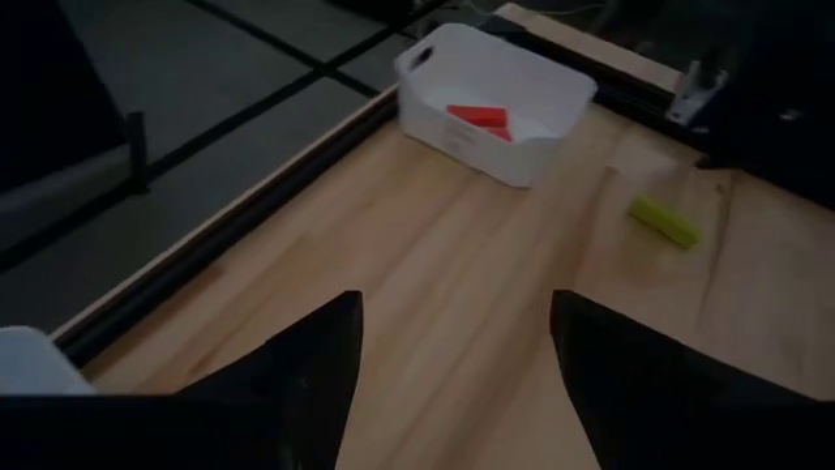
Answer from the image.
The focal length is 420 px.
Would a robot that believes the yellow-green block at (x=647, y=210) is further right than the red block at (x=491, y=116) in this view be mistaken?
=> No.
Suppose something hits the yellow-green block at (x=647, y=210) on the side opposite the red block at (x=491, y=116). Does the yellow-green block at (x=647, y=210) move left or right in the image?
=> Left.
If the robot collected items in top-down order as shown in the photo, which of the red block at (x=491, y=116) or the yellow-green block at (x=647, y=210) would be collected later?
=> The yellow-green block.
